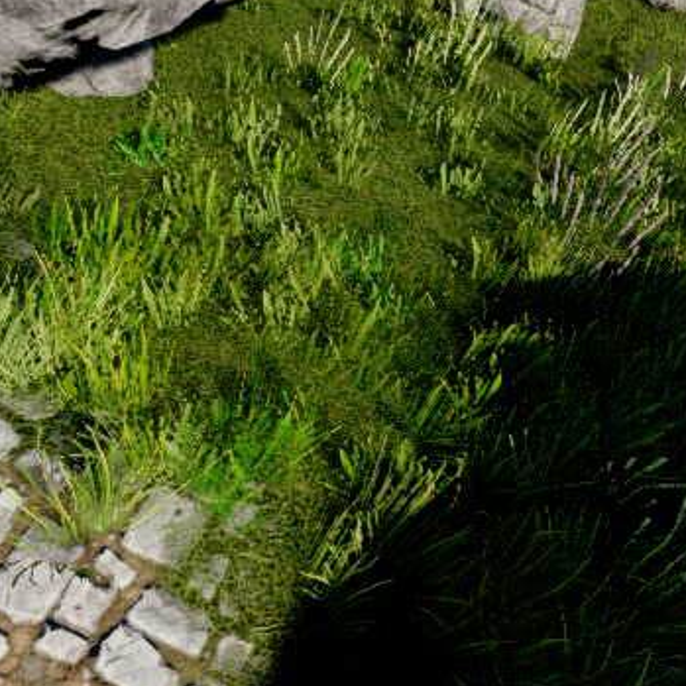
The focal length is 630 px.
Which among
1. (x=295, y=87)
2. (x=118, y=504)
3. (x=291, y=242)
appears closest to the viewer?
(x=118, y=504)

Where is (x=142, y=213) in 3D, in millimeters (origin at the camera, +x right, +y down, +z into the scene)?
(-1547, -1031, 4825)

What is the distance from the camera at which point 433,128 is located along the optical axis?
6621mm

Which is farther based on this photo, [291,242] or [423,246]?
[423,246]

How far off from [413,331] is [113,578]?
7.68 feet

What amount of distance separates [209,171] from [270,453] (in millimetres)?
2768

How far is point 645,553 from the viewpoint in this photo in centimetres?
368

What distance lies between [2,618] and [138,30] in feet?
12.7

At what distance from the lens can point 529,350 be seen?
451cm

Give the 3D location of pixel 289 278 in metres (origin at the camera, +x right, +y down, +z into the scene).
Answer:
(-0.38, -0.49, 4.52)

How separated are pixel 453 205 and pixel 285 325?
2459 mm

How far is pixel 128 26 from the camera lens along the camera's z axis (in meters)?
4.48

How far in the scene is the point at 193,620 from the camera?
3.04 meters

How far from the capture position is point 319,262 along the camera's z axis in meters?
4.71

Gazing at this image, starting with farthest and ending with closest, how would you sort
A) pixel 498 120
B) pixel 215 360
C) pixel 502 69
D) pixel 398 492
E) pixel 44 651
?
pixel 502 69
pixel 498 120
pixel 215 360
pixel 398 492
pixel 44 651

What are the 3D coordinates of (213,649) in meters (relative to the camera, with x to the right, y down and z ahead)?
(-0.57, 1.32, 3.00)

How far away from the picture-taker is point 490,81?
7191mm

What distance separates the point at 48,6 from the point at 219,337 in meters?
2.59

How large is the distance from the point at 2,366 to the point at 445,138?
4942 millimetres

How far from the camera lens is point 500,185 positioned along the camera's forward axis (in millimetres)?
6034

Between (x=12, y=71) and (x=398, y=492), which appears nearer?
(x=398, y=492)

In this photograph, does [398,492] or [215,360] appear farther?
[215,360]

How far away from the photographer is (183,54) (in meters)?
6.29
